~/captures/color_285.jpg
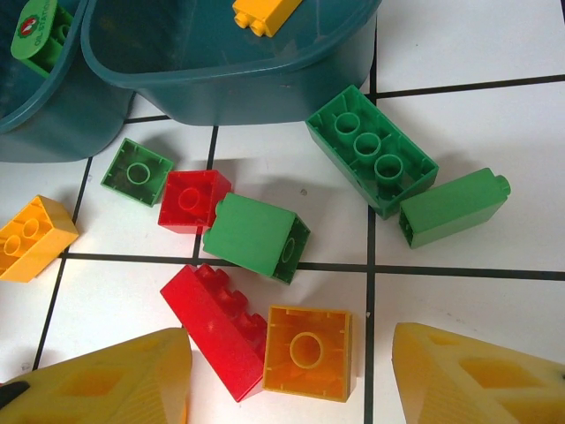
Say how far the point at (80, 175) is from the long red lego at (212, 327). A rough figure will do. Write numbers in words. seventeen centimetres
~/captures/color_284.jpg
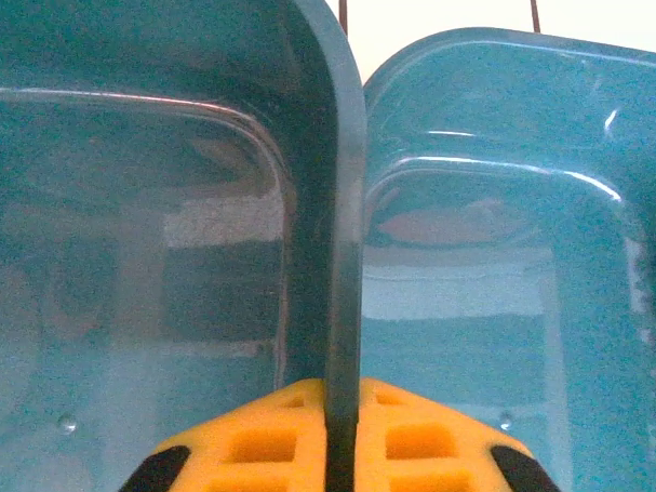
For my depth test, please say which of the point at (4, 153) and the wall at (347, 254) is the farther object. the point at (4, 153)
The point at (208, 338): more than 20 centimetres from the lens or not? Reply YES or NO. NO
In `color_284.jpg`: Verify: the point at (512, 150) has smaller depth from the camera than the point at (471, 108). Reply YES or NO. NO
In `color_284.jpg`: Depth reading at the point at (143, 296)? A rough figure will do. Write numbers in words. fifteen centimetres
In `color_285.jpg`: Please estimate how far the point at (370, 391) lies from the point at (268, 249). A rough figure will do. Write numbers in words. eight centimetres
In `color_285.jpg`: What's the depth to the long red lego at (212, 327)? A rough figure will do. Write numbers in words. fifteen centimetres
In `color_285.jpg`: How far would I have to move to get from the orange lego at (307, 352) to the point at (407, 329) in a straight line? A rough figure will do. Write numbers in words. six centimetres
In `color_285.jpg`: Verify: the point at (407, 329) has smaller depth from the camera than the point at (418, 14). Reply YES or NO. YES
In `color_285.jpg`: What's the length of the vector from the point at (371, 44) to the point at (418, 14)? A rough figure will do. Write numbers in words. six centimetres
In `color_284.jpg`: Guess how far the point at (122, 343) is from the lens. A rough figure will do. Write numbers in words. fifteen centimetres
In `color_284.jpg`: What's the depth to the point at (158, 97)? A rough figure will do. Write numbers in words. sixteen centimetres
